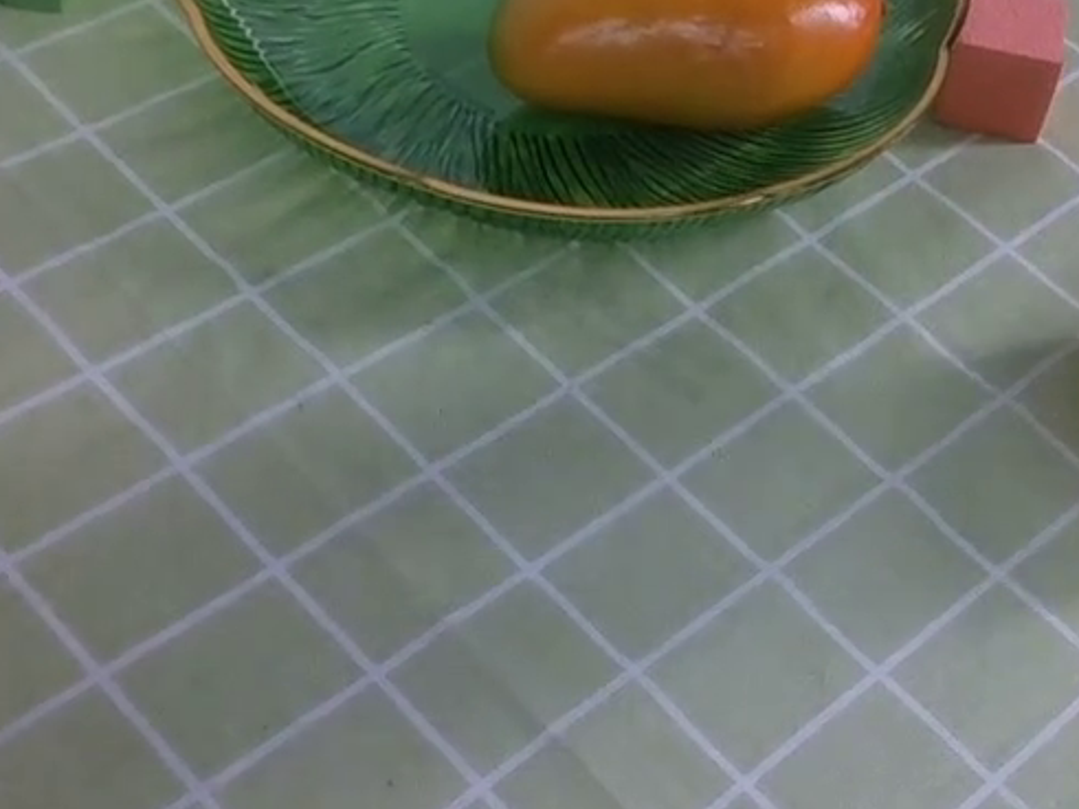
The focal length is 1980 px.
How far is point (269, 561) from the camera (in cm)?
50.4
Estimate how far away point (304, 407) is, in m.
0.539
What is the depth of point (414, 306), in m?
0.571
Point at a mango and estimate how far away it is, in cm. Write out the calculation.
Position in the image: (673, 25)
Edges: (495, 27), (882, 27)
Span in the image = 882 - 495 = 387 px
True span ~ 11.4 cm
Distance = focal length * true span / span in the image = 1980 * 11.4 / 387 = 58.3 cm
